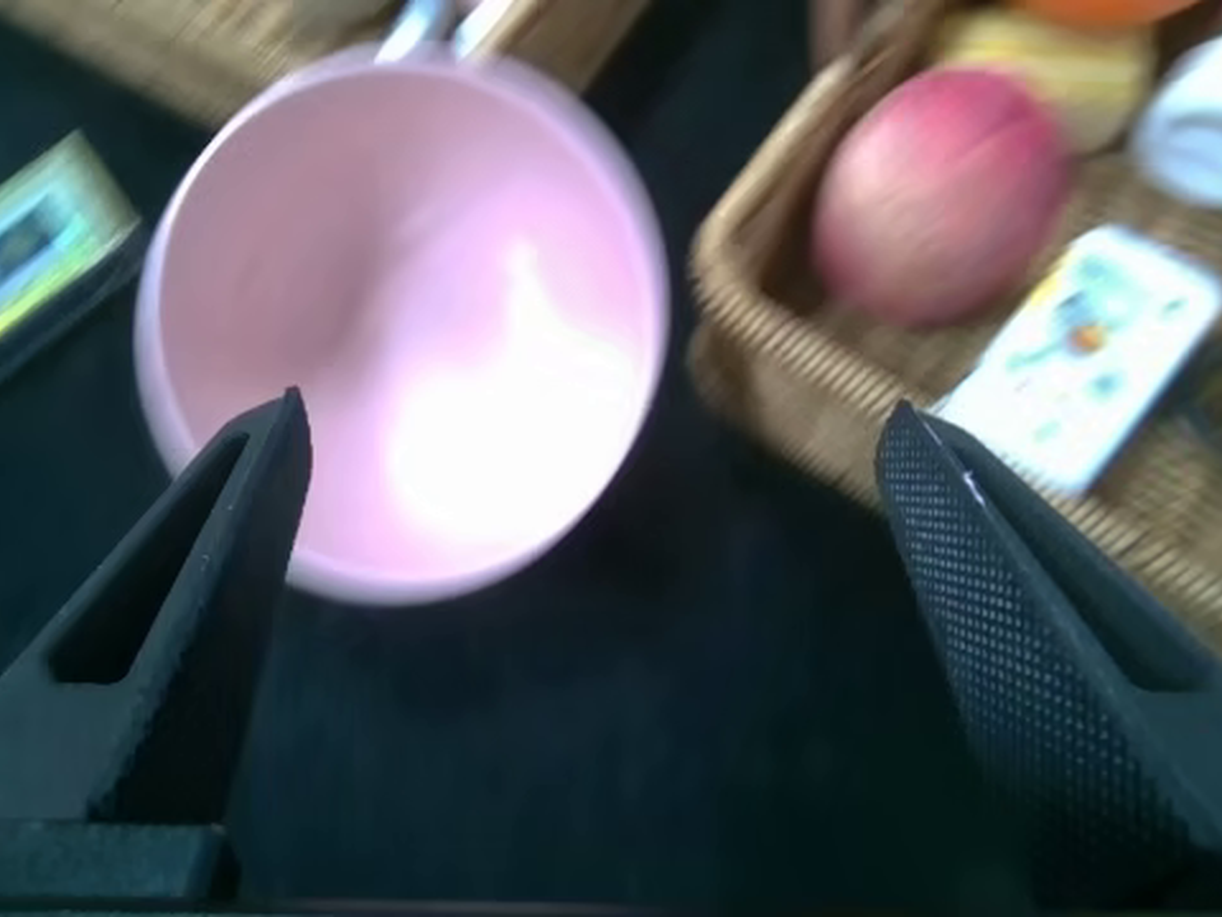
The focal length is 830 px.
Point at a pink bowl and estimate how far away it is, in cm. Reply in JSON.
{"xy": [411, 263], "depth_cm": 25.9}
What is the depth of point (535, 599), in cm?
27.9
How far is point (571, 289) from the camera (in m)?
0.23
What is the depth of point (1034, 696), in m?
0.09
